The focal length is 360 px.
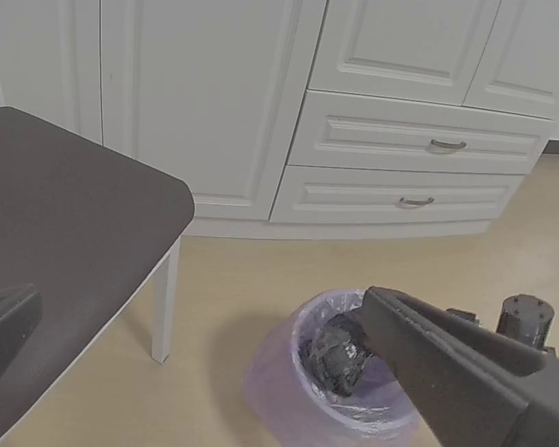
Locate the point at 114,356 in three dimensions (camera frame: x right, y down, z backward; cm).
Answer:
(-30.6, 27.7, -65.3)

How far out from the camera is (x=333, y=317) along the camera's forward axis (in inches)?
23.90

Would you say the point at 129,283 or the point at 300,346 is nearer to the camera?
the point at 129,283

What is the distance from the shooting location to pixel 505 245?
1194mm

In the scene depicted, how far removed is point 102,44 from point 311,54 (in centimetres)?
38.9

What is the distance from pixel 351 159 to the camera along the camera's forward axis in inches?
32.27

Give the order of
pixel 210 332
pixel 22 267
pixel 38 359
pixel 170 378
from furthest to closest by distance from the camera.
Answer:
pixel 210 332 → pixel 170 378 → pixel 22 267 → pixel 38 359

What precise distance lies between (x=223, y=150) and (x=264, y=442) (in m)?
0.57

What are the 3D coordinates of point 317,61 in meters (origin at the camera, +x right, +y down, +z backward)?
(0.081, -0.298, -0.629)

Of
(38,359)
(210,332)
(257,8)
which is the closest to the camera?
(38,359)

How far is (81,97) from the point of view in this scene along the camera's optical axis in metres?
0.58

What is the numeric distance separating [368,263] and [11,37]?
1.00 metres

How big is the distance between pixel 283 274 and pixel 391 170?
36.3cm

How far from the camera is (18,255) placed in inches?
10.67

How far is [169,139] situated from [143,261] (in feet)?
1.41

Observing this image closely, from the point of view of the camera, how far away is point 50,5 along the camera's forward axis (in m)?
0.44

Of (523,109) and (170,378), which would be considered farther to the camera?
(523,109)

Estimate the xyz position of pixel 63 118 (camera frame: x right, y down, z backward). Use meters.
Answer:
(-0.430, -0.195, -0.600)

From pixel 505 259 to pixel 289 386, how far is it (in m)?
0.97

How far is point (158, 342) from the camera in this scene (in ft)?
2.02

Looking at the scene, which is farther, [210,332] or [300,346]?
[210,332]

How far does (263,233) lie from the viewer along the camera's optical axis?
3.159 feet

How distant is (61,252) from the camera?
0.29m
